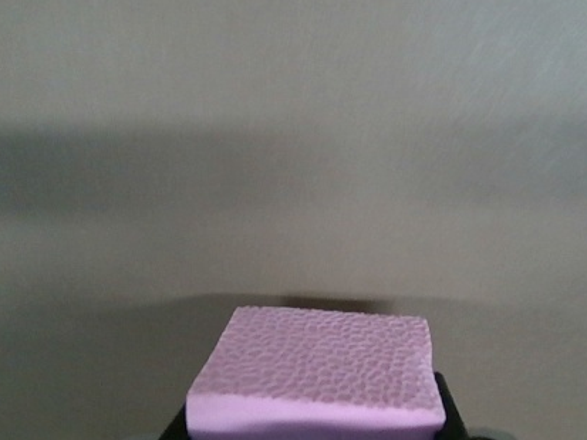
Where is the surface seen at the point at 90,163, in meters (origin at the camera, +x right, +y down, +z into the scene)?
(-0.069, -0.019, 0.197)

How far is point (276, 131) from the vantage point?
19.0 cm

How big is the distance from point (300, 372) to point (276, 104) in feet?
0.309

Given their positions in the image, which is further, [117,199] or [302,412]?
[117,199]

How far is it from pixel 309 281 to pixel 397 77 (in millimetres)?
79

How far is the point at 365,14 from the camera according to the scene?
0.179 m

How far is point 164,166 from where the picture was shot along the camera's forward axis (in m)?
0.195

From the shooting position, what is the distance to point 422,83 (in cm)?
18.2

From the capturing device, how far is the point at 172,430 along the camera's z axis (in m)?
0.131

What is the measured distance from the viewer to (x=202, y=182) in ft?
0.642

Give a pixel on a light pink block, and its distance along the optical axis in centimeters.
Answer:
(314, 371), 13.3 centimeters

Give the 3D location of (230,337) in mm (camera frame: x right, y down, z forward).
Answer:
(-16, 31, 149)

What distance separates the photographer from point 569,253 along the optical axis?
191 millimetres

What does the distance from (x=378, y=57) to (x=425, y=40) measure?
17 millimetres

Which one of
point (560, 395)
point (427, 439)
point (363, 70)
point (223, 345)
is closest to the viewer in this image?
point (427, 439)

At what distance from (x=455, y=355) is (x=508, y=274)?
0.119 feet

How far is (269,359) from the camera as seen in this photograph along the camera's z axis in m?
0.138

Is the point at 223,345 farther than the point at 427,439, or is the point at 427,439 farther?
the point at 223,345
